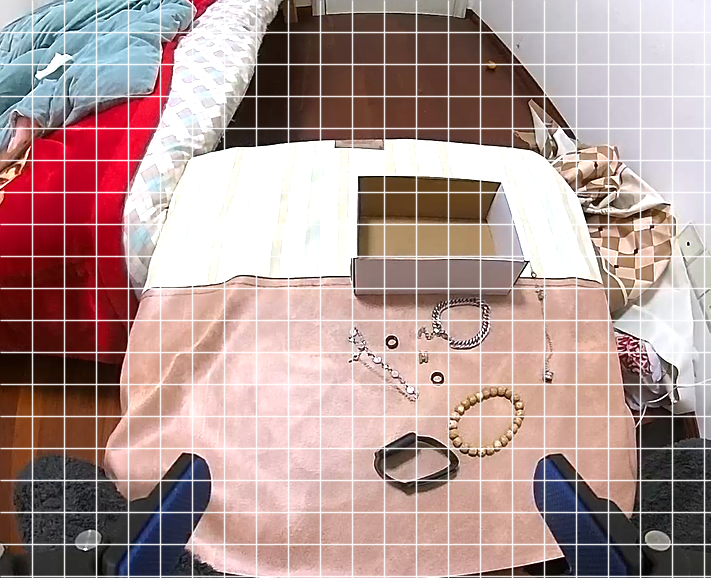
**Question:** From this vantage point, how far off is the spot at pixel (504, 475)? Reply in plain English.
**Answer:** 330 mm, roughly.

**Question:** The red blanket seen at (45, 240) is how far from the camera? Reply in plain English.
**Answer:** Approximately 455 mm.

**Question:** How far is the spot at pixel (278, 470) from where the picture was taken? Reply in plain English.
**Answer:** The camera is 337 mm from the spot at pixel (278, 470).

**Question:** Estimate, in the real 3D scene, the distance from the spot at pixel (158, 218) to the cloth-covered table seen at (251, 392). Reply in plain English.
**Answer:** approx 302 mm

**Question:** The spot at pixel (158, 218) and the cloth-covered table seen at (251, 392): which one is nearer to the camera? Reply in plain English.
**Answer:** That's the cloth-covered table seen at (251, 392).

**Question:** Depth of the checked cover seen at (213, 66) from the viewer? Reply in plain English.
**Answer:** 727 mm or so.

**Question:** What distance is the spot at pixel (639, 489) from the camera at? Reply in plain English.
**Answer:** Close to 321 mm.

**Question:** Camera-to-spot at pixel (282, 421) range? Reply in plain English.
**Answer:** It's roughly 363 mm from the lens.

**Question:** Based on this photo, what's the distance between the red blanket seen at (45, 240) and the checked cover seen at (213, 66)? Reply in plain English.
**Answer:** Approximately 514 mm.

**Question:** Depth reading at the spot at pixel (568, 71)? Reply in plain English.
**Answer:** That's 1170 mm.

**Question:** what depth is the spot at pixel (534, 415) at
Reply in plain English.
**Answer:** I'd say 361 mm.

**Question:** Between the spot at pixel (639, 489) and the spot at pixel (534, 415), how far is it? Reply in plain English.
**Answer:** I get 176 mm.

